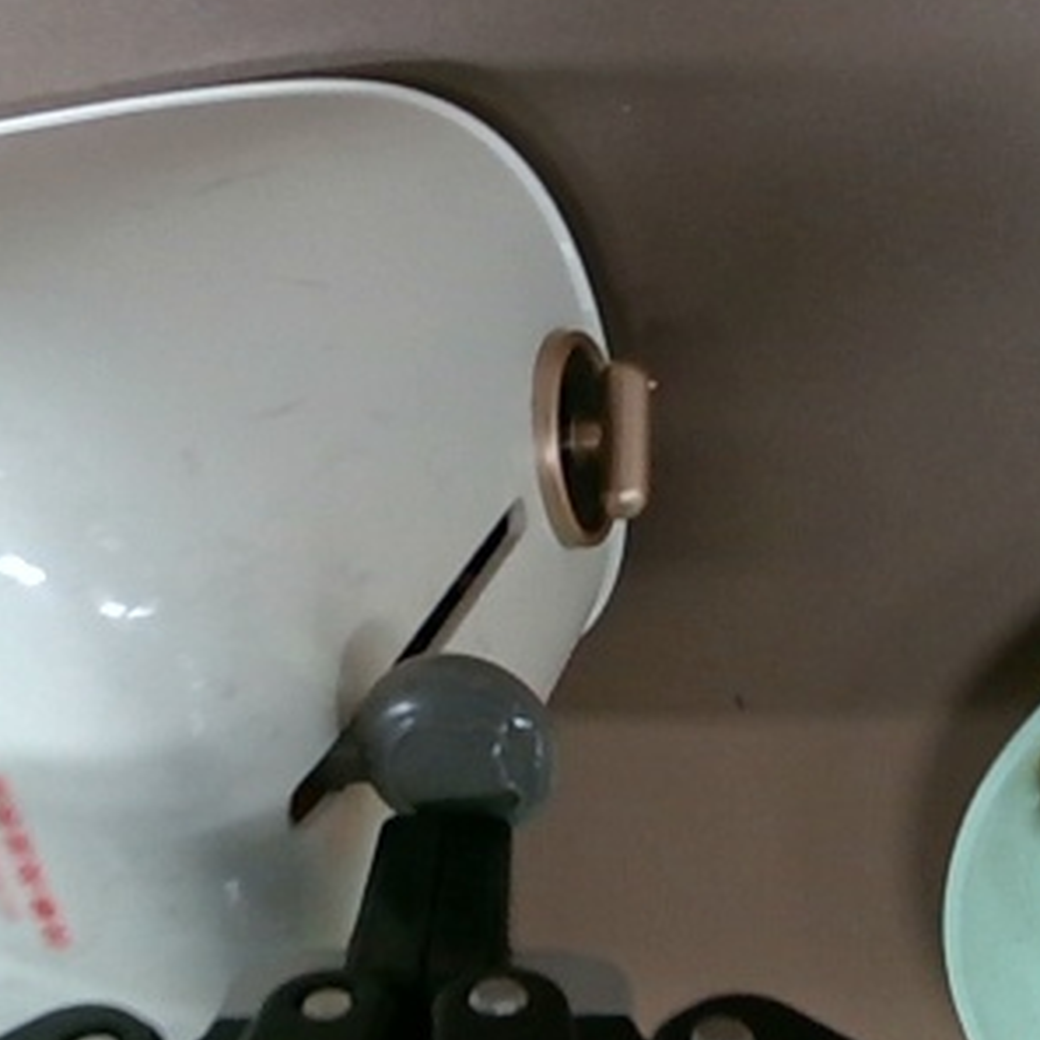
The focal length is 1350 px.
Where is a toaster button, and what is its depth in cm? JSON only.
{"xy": [453, 744], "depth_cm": 15.3}
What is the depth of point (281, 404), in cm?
17.2
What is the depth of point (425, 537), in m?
0.189
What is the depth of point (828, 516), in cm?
28.4
